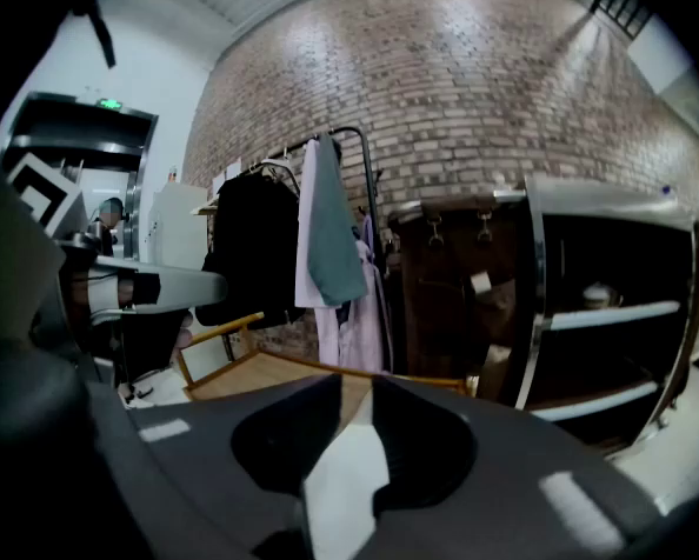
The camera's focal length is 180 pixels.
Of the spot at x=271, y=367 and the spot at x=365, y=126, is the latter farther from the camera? yes
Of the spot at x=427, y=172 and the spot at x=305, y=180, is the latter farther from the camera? no
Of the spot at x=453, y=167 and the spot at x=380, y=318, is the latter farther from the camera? no
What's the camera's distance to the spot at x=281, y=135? around 97.7 cm
